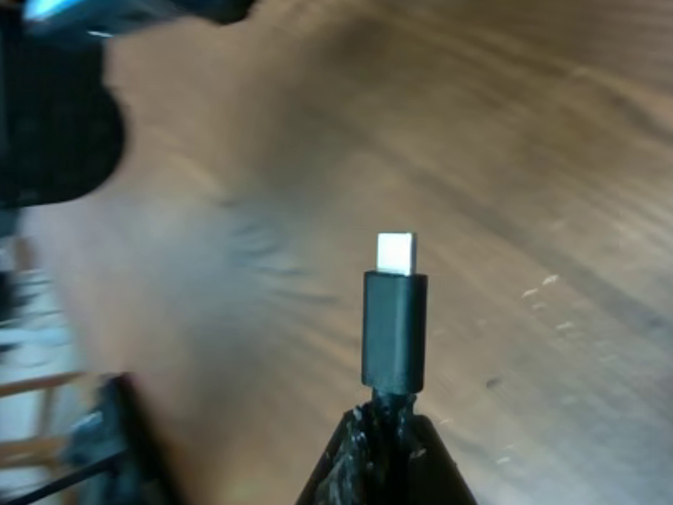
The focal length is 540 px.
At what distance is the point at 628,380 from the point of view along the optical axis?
19.1 cm

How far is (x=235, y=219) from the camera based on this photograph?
1.314 ft

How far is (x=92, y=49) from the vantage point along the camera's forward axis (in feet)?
0.669

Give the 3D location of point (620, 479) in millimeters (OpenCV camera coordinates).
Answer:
(106, 84, 190)

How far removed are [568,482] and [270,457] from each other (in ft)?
0.642

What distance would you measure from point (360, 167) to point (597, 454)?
190 mm

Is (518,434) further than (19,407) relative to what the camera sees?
No

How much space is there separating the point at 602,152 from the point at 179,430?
1.191 feet

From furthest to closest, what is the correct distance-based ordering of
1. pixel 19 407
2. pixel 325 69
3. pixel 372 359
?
pixel 19 407
pixel 325 69
pixel 372 359

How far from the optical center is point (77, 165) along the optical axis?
0.221m

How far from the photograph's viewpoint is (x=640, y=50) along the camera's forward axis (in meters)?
0.198

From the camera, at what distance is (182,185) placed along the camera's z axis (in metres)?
0.466

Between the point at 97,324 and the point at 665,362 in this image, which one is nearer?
the point at 665,362

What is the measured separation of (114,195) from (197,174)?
0.548ft

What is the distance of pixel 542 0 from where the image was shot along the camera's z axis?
23.3 cm

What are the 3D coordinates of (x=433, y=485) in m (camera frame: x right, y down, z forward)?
(0.012, 0.029, 0.066)

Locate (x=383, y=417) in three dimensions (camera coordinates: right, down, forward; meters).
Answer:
(0.008, 0.027, 0.087)

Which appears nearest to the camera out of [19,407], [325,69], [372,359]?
[372,359]

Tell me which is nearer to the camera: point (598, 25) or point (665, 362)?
point (665, 362)

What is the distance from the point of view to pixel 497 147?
0.243m

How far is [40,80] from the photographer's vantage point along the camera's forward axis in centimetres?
20.1

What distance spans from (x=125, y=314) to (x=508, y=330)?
39.7 cm

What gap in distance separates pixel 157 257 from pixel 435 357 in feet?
1.009
